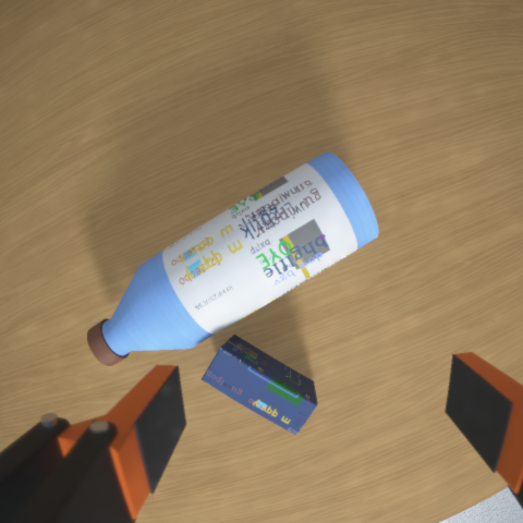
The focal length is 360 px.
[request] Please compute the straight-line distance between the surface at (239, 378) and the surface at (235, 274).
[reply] 6.1 cm
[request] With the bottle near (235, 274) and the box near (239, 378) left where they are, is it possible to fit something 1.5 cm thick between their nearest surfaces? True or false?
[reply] false
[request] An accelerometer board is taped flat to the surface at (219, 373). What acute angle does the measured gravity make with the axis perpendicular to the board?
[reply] 0°
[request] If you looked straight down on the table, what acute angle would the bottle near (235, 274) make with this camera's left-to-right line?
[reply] 31°
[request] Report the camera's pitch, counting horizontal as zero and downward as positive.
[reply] 84°
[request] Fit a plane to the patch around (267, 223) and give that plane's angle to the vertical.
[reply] 79°
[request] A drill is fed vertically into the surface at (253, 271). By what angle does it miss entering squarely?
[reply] 23°
